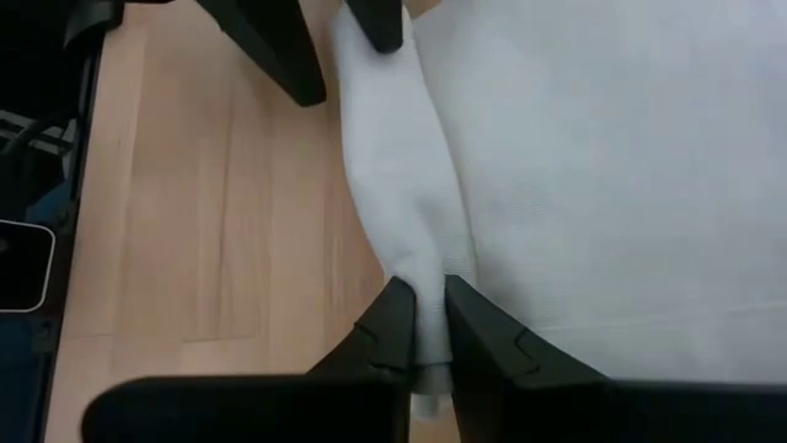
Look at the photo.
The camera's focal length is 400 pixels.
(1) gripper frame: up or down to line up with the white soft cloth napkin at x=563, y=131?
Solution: To aim directly at the white soft cloth napkin at x=563, y=131, the end effector must shift, in its own frame, up.
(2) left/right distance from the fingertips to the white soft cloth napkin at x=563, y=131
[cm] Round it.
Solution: The left/right displacement of the white soft cloth napkin at x=563, y=131 relative to the tool tip is 3 cm right.
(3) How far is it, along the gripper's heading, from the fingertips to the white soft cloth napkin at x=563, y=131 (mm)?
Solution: The remaining forward travel before the fingers are even with the white soft cloth napkin at x=563, y=131 is 7 mm.
